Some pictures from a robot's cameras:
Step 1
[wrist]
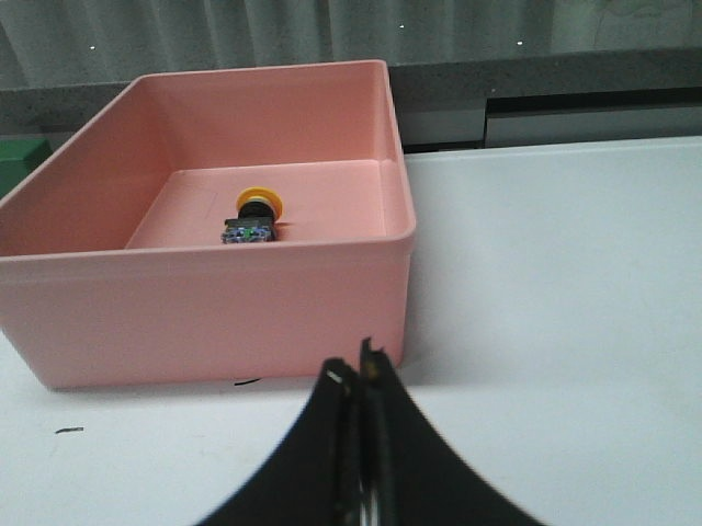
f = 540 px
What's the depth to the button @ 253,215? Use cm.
43.3 centimetres
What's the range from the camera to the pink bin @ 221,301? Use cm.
28.5 centimetres
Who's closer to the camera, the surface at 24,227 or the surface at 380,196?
the surface at 24,227
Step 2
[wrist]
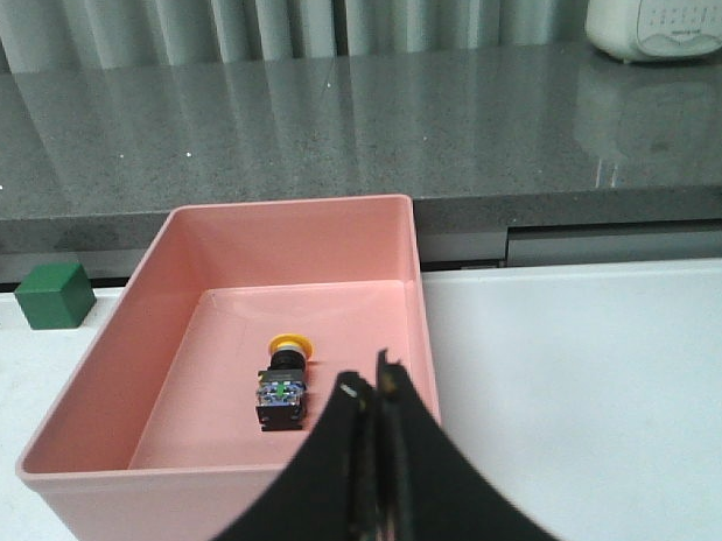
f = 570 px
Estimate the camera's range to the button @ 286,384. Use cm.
46.2 centimetres
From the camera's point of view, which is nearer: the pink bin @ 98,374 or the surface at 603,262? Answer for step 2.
the pink bin @ 98,374
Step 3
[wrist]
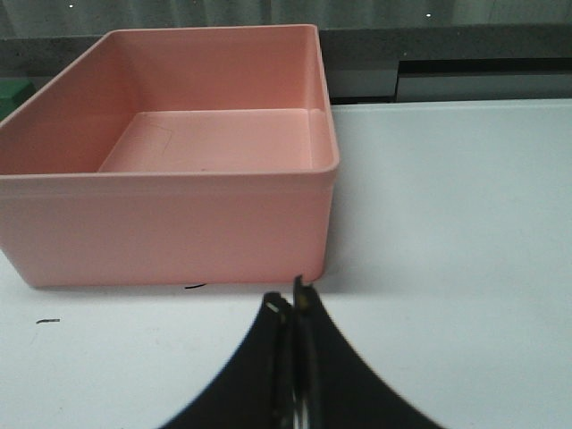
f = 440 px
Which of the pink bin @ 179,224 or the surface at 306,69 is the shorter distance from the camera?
the pink bin @ 179,224
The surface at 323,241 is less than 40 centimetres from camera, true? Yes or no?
yes
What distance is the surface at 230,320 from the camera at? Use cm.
29.8 centimetres
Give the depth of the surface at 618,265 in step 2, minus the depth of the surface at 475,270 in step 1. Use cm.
21.8 centimetres
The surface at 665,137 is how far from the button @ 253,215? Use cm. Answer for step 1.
44.6 centimetres
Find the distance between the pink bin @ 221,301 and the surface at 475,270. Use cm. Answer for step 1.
20.3 centimetres
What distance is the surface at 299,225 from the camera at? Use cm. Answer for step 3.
28.3 centimetres
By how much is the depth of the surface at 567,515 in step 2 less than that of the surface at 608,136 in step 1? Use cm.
18.9 centimetres
